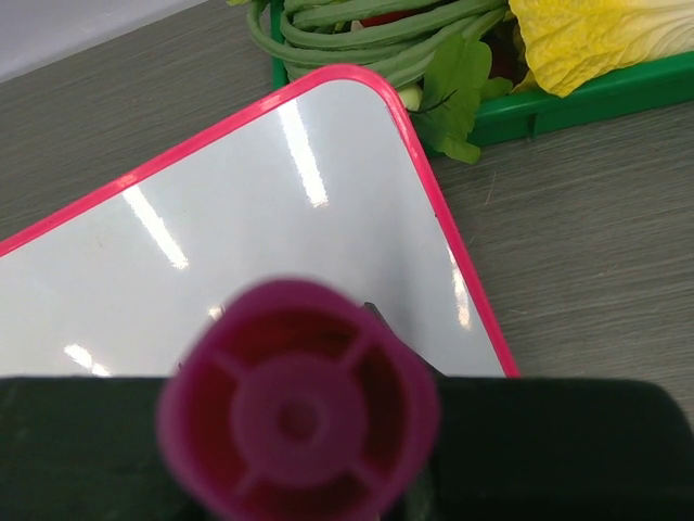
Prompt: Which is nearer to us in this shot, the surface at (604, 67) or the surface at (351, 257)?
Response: the surface at (351, 257)

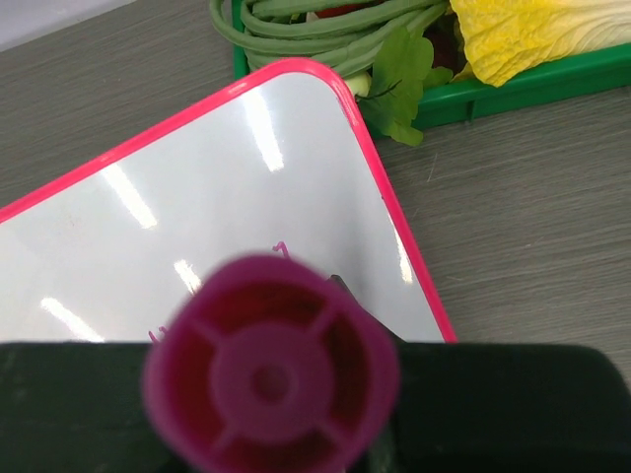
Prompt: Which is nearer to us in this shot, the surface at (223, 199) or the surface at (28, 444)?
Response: the surface at (28, 444)

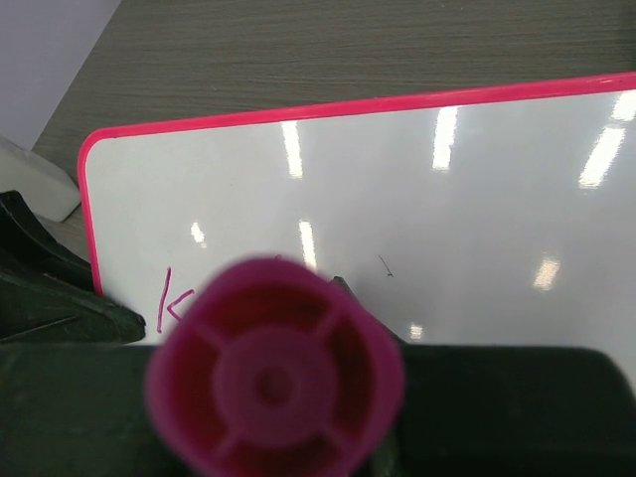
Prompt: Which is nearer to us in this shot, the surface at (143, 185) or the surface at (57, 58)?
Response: the surface at (143, 185)

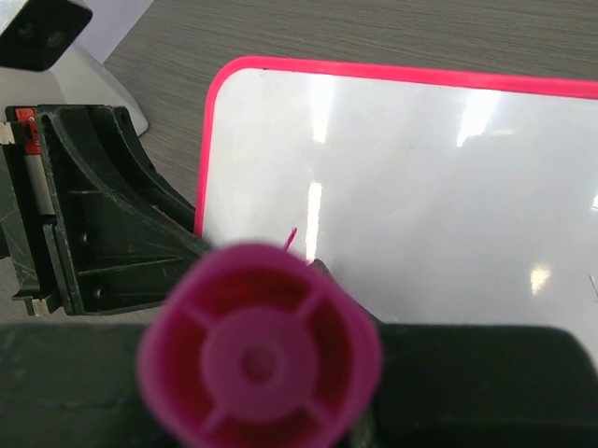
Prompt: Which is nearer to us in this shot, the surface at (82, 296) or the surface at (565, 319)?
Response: the surface at (565, 319)

